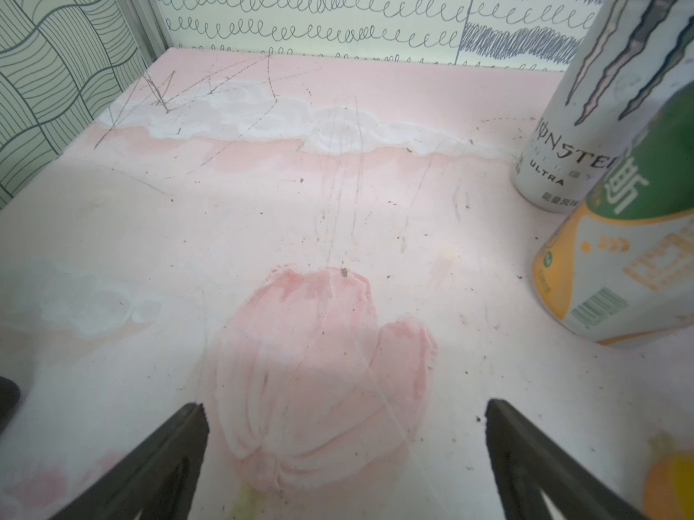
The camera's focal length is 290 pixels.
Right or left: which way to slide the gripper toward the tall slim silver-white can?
right
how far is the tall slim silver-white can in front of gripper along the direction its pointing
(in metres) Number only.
0.093
